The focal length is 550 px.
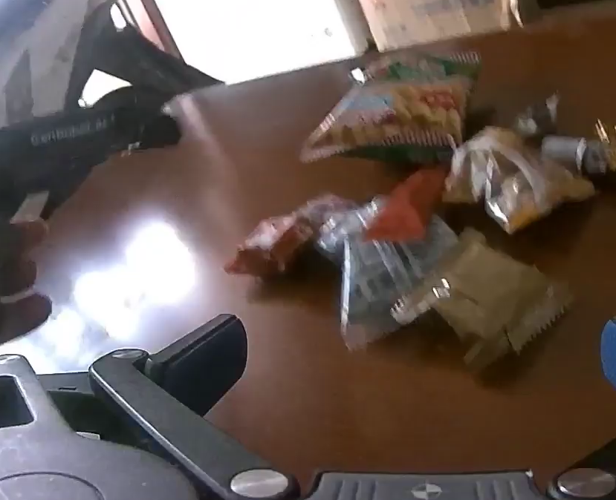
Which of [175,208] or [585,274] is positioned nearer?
[585,274]

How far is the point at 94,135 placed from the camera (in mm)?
217

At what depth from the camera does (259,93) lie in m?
0.685

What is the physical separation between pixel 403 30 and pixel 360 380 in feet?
5.180

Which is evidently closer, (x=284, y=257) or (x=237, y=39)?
(x=284, y=257)

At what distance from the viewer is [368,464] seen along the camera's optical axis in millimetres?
225

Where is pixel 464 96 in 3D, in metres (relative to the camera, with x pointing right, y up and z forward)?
(0.109, 0.108, 0.369)

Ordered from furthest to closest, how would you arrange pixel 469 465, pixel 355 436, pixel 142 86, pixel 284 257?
pixel 142 86 > pixel 284 257 > pixel 355 436 > pixel 469 465

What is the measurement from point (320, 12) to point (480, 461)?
1925 millimetres

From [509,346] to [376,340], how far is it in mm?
72

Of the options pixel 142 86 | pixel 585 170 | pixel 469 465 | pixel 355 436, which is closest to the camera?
pixel 469 465

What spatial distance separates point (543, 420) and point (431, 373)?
60 millimetres

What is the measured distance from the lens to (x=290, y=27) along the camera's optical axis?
1.987m

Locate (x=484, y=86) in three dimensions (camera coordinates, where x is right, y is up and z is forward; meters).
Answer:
(0.149, 0.140, 0.443)

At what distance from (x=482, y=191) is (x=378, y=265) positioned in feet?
0.243

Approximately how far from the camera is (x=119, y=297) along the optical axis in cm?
43.6

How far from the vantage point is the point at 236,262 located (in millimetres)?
360

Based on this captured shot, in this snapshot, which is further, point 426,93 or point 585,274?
point 426,93

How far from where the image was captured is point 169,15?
7.248ft

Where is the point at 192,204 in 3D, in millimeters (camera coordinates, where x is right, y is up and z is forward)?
(-108, 40, 511)

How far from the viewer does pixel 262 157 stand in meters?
0.524

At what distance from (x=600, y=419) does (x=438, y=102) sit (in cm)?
23.4

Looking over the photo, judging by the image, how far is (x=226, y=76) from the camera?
231.6 centimetres
